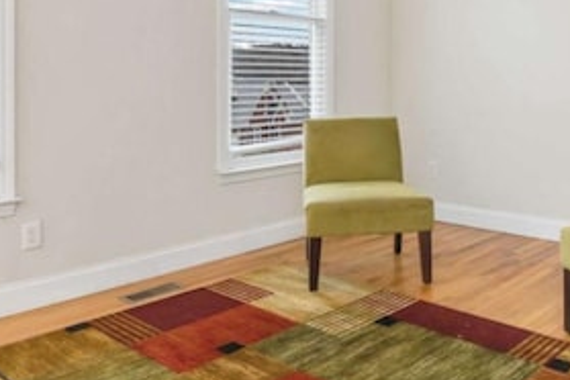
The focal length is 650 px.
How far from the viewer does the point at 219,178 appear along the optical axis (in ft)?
12.6

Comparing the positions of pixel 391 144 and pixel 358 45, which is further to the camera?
pixel 358 45

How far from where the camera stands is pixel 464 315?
287 centimetres

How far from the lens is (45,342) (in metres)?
2.83

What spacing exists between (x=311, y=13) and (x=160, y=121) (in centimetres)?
134

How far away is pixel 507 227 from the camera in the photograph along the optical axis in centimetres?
421

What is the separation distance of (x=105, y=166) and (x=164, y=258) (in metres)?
0.60

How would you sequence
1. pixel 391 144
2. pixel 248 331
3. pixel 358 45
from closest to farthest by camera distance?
pixel 248 331, pixel 391 144, pixel 358 45

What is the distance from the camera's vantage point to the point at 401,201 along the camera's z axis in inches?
128

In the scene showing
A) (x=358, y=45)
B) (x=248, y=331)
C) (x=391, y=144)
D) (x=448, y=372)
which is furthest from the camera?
(x=358, y=45)

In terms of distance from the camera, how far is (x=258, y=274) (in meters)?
3.57

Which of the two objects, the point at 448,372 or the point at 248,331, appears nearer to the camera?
the point at 448,372

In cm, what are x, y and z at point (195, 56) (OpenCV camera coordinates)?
(-48, -75, 363)

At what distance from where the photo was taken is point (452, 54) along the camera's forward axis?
437 centimetres

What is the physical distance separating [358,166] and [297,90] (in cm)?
82

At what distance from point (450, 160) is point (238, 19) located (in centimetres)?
179

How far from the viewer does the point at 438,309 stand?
9.71 feet

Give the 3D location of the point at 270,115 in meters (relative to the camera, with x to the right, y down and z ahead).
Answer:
(-0.08, -0.48, 4.12)

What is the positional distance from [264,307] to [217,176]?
1.02m

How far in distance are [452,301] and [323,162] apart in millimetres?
1092

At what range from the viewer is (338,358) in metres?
2.52

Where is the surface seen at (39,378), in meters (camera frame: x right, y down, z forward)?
(-0.82, 0.63, 2.51)

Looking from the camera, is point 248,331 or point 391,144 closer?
point 248,331
